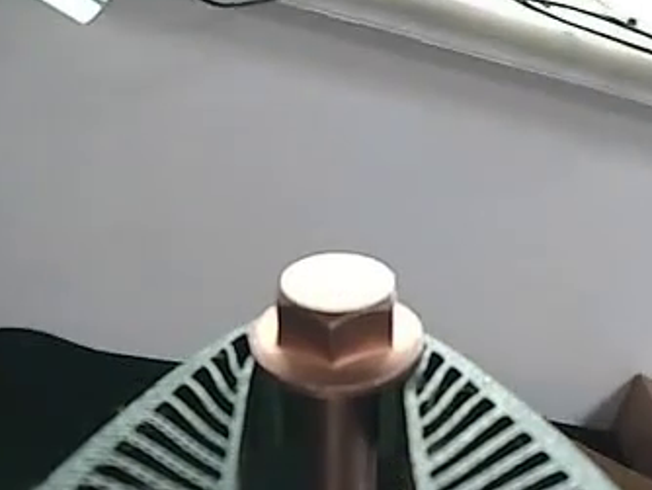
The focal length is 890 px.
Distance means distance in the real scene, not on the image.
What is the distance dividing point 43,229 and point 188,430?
417 millimetres

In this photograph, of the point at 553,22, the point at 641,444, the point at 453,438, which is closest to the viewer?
the point at 453,438

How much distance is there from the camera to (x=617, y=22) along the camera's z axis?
0.490 m

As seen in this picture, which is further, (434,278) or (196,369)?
(434,278)

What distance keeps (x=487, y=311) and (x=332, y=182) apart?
0.138m

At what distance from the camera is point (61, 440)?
485 millimetres

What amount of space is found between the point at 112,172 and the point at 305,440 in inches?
15.31

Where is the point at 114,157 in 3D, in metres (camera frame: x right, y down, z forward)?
(-0.113, -0.047, 0.485)

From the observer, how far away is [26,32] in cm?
44.7

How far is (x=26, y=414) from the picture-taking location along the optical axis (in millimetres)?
494

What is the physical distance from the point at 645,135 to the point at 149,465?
0.468m

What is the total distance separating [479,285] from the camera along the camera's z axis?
1.814 feet

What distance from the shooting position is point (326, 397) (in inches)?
4.62

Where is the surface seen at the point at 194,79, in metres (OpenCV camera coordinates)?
(-0.069, -0.087, 0.468)

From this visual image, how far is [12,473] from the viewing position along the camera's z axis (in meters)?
0.456

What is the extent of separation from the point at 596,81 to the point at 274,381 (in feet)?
1.284

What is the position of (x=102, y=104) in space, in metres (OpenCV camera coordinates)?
(-0.116, -0.073, 0.470)

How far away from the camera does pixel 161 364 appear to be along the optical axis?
21.83 inches

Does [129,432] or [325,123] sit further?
[325,123]

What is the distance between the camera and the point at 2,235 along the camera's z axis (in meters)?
0.500

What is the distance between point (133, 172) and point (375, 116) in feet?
0.444

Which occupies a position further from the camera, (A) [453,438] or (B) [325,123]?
(B) [325,123]

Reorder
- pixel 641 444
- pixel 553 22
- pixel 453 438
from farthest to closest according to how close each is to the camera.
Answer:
1. pixel 641 444
2. pixel 553 22
3. pixel 453 438
